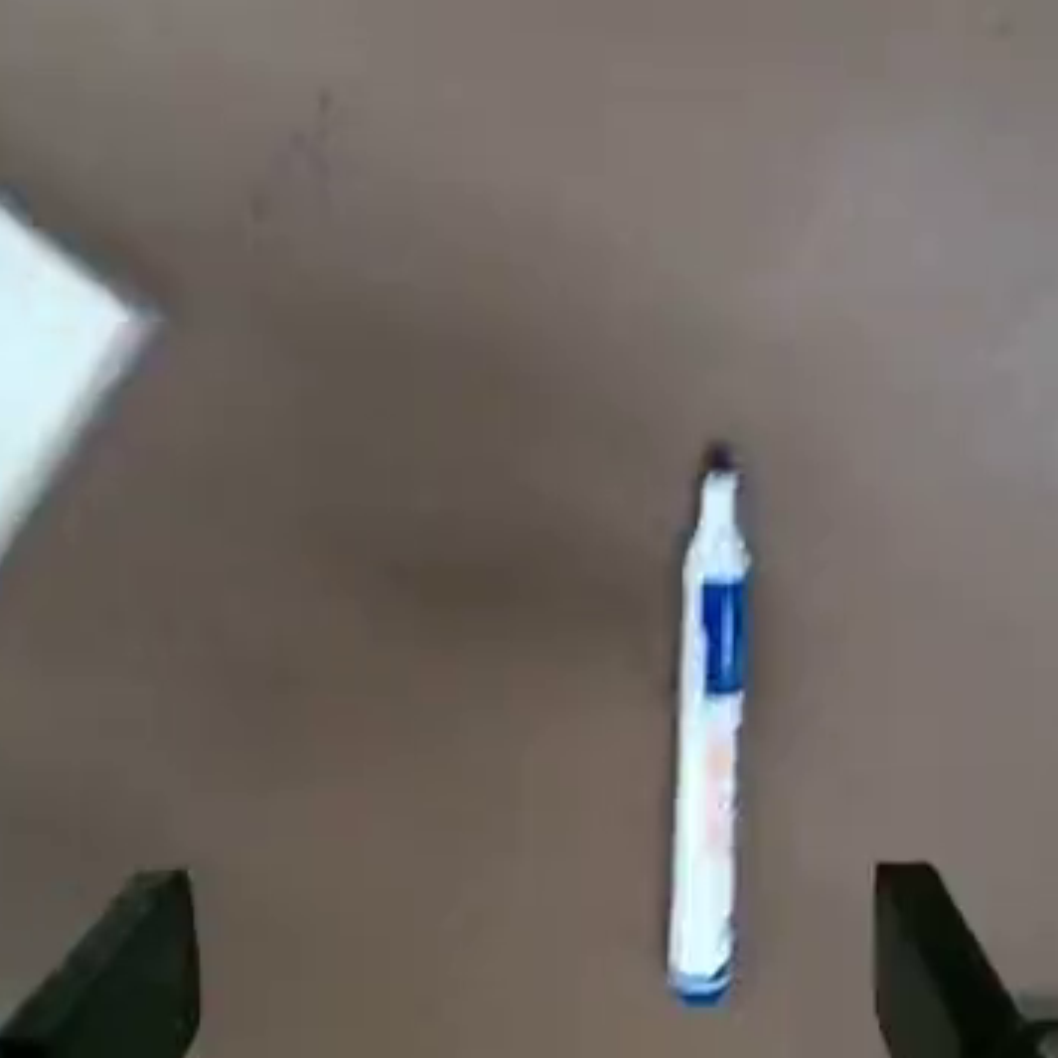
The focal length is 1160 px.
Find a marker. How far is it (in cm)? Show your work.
Position in the image: (704, 731)
Endpoints: (699, 1003), (720, 449)
Span in pixels = sqrt((720 - 699)**2 + (1003 - 449)**2) = 554 px
Physical span ~ 13.4 cm
Distance = focal length * physical span / span in pixels = 1160 * 13.4 / 554 = 28.1 cm
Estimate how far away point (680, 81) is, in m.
0.262
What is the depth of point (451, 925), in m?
0.295
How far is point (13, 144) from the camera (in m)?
0.280
